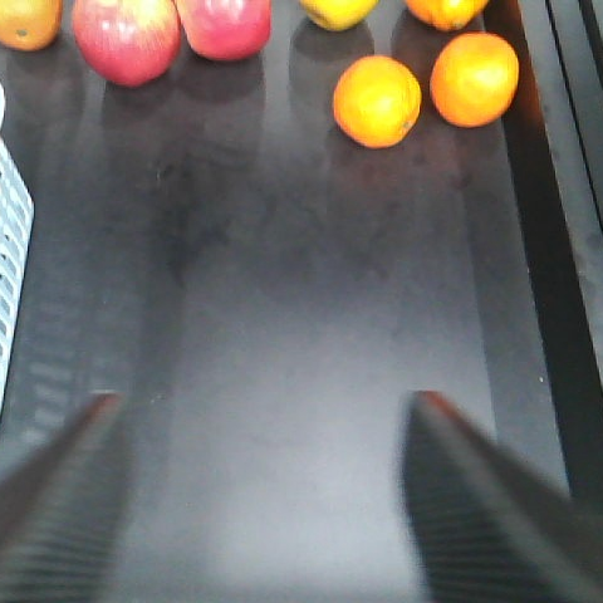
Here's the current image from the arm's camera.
Operator: After rotating the picture half a turn, is the orange at 376,93 on the left or right of the dark red apple?
A. left B. right
Robot: A
Operator: Which side of the dark red apple needs a block so the orange at 376,93 can't slide sideways into it, right or left, from the camera's view?
A. left B. right
Robot: B
